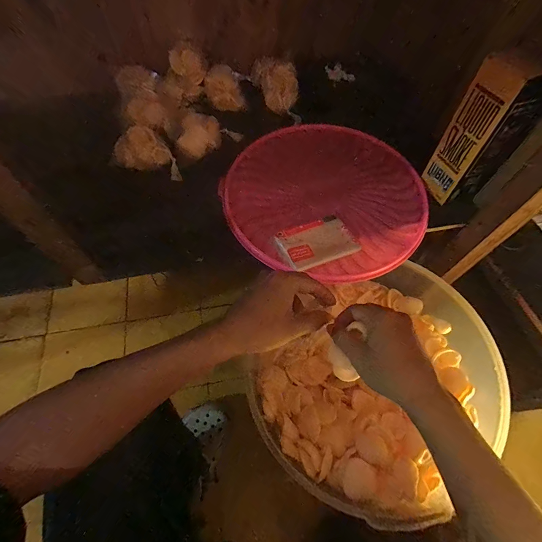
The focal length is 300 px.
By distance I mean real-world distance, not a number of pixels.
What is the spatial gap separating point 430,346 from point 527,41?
43.1cm

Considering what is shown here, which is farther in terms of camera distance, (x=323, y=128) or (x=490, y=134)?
(x=323, y=128)

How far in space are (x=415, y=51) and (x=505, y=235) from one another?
40.6 cm

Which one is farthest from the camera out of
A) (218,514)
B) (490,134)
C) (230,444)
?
(230,444)

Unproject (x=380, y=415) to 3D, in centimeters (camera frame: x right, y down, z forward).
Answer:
(14.9, 19.6, 41.2)

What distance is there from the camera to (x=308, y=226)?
479 millimetres

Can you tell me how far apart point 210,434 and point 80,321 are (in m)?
0.456

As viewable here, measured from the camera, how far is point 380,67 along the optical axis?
64.0cm

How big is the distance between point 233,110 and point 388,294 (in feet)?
1.550

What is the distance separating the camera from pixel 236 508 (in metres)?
0.558

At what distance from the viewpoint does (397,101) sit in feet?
2.146

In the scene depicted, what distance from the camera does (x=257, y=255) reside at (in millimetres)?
465

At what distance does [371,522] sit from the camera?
1.100ft

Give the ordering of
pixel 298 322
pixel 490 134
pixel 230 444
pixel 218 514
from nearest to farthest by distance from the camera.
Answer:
pixel 298 322 → pixel 490 134 → pixel 218 514 → pixel 230 444

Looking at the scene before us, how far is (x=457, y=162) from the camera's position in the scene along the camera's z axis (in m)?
0.461

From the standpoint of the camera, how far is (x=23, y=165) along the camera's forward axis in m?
0.647

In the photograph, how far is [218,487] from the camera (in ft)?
1.963

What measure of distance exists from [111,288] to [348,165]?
26.63 inches

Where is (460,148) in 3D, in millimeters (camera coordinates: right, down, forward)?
(279, -180, 449)

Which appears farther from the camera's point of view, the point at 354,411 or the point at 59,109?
the point at 59,109

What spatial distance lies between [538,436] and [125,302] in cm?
107.8

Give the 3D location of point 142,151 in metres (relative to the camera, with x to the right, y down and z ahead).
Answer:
(-0.216, -0.201, 0.511)

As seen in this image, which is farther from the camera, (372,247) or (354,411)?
(372,247)
